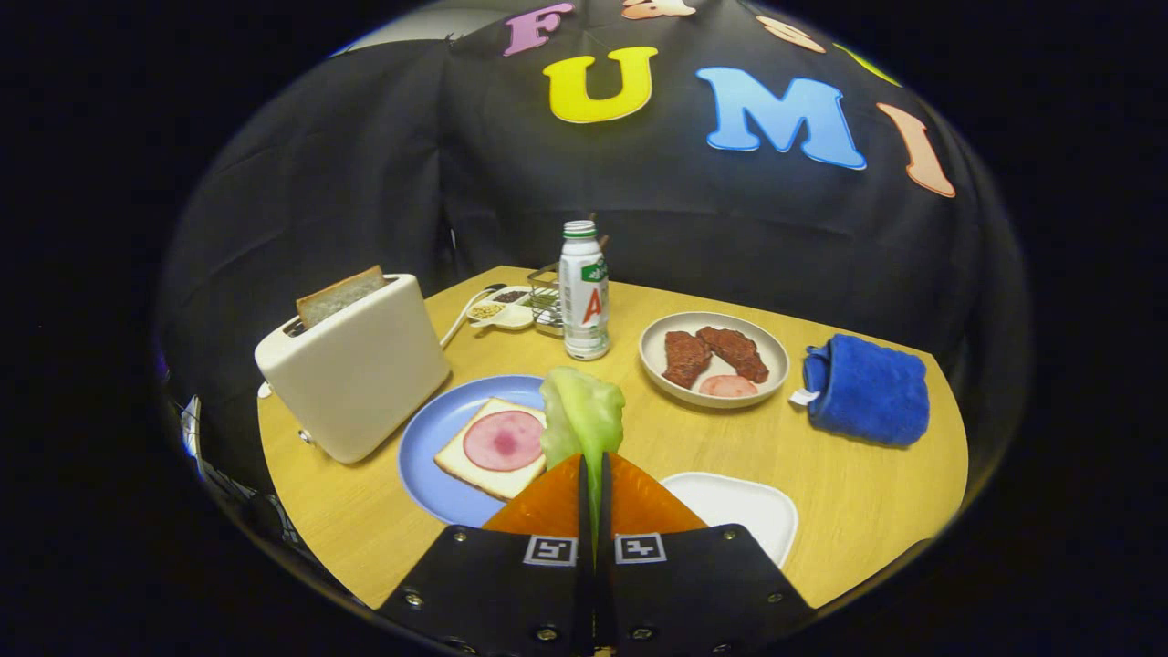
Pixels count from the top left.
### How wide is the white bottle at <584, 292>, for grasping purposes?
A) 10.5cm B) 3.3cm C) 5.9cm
C

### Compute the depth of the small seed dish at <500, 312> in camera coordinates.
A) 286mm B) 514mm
B

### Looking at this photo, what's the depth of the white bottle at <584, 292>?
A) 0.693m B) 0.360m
B

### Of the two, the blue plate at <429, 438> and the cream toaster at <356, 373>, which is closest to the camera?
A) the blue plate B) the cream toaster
B

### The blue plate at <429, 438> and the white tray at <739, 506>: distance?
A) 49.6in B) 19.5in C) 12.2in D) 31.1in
C

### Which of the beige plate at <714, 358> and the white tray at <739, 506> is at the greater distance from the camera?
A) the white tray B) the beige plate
B

